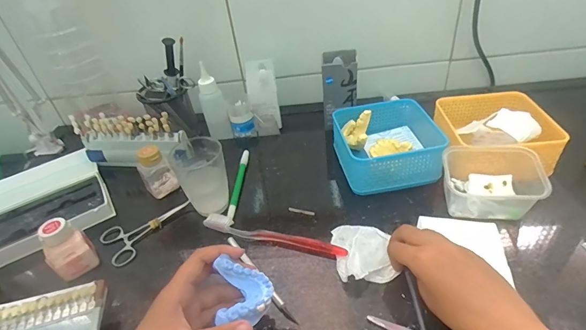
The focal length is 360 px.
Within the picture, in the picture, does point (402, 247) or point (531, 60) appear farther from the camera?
point (531, 60)

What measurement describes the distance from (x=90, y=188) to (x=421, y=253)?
457 mm

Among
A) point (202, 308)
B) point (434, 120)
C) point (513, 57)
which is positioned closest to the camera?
point (202, 308)

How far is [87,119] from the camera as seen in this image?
0.541 meters

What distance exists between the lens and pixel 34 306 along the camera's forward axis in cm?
36.9

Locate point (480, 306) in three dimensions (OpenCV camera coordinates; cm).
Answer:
(15.2, 11.5, 28.9)

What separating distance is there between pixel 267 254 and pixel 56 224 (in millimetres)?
237

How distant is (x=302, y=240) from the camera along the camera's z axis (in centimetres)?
43.2

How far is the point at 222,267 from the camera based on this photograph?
32.8cm

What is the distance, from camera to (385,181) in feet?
1.557

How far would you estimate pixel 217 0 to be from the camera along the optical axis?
3.011ft

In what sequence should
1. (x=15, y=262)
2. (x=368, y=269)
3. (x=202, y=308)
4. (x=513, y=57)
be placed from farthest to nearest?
1. (x=513, y=57)
2. (x=15, y=262)
3. (x=368, y=269)
4. (x=202, y=308)

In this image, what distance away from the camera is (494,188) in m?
0.447

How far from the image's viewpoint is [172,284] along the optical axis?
12.17 inches

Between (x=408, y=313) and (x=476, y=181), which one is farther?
(x=476, y=181)

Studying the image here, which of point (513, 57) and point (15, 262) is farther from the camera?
point (513, 57)

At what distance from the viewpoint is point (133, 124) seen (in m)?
0.539

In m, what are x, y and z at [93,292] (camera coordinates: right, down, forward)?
(-0.212, 0.136, 0.378)

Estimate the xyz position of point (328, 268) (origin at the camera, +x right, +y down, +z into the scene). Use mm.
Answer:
(40, 118, 405)

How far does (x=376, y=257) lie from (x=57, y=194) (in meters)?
0.449

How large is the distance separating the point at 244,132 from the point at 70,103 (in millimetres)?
381

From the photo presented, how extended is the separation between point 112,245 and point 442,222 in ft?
1.378

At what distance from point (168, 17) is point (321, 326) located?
2.642 ft
